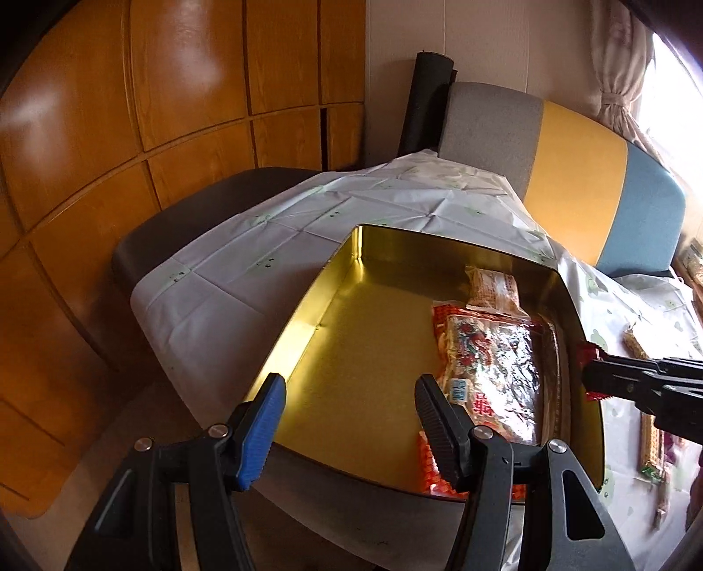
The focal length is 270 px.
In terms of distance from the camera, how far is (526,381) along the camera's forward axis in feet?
0.673

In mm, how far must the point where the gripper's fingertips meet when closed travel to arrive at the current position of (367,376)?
114

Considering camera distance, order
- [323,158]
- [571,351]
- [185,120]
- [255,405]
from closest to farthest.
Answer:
[255,405] → [571,351] → [185,120] → [323,158]

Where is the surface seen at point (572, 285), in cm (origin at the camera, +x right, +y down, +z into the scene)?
(34.5, -3.3, 31.2)

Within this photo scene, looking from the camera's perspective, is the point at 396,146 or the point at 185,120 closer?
the point at 185,120

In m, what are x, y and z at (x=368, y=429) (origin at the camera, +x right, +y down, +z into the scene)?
(0.016, 0.100, 0.204)

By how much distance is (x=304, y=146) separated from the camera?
975mm

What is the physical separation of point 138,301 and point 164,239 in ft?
0.610

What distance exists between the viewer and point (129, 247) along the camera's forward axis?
44.8cm

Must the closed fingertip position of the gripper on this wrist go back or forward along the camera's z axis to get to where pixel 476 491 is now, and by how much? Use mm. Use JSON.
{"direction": "back", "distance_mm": 79}

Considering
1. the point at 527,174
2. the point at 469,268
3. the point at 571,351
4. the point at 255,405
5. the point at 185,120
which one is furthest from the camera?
the point at 527,174

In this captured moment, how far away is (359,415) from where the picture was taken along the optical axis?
0.213 metres

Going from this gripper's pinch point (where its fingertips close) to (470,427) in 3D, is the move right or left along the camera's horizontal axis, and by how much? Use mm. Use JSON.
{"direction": "right", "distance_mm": 41}

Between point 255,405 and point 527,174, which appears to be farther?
point 527,174

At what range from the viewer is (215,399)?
0.222 m

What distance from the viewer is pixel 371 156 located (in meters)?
1.343

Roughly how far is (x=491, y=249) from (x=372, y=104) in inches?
51.93

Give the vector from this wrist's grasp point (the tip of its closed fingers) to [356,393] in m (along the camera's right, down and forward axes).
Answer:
(0.007, 0.041, 0.097)

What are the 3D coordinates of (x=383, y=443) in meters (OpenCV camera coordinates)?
(0.027, 0.109, 0.195)

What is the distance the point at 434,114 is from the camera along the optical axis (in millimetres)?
883

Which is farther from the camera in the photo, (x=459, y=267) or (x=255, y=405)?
(x=459, y=267)

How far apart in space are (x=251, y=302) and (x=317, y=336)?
3.94 inches

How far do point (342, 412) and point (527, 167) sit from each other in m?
1.024

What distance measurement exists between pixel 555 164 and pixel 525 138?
0.144m

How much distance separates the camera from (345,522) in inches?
6.05

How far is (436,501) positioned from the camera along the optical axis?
6.21 inches

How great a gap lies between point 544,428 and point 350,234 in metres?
0.291
